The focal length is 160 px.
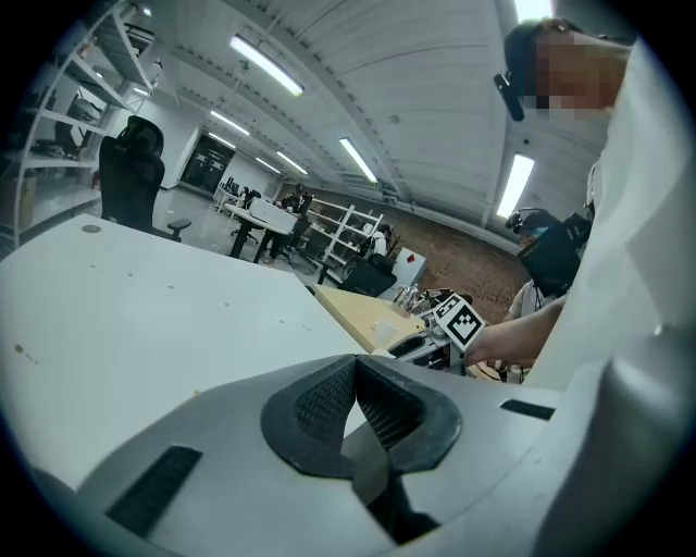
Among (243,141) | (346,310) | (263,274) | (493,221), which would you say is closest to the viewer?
(263,274)

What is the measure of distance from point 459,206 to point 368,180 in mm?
2303

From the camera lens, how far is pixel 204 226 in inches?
106.11

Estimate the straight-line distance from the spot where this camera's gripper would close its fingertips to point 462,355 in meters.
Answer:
0.24

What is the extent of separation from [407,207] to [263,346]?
163.11 inches

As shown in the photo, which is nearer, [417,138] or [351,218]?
[417,138]

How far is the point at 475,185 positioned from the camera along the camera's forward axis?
2087 mm

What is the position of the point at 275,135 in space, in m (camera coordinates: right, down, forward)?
(-2.062, -3.836, 3.417)

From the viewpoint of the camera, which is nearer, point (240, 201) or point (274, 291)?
point (274, 291)

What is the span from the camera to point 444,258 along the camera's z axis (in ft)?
10.63

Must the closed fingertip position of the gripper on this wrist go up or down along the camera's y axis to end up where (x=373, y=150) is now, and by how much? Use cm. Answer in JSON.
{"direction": "up", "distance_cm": 225.5}

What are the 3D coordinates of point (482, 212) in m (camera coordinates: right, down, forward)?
(2.538, -1.238, 2.582)

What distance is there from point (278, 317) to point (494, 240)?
380.2 cm

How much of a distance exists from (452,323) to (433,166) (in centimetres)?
308.1

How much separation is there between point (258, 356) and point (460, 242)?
12.915 feet

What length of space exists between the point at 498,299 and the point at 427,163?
2.88 metres

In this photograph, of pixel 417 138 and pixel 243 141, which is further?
pixel 243 141

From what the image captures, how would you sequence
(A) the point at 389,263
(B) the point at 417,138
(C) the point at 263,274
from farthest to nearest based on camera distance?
1. (B) the point at 417,138
2. (A) the point at 389,263
3. (C) the point at 263,274

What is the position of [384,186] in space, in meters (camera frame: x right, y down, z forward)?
(0.827, -2.262, 3.798)

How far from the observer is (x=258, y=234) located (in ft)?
13.82

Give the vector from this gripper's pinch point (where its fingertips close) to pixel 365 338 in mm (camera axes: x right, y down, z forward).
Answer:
(39, 149, 400)

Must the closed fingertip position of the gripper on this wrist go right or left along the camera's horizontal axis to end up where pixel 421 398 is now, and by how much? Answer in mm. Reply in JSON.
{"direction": "right", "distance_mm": 20}

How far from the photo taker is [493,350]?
0.23m

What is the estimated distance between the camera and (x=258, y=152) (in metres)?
4.25

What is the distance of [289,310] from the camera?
0.42 metres

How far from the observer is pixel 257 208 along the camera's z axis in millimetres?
1926

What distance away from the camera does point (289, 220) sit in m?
2.19
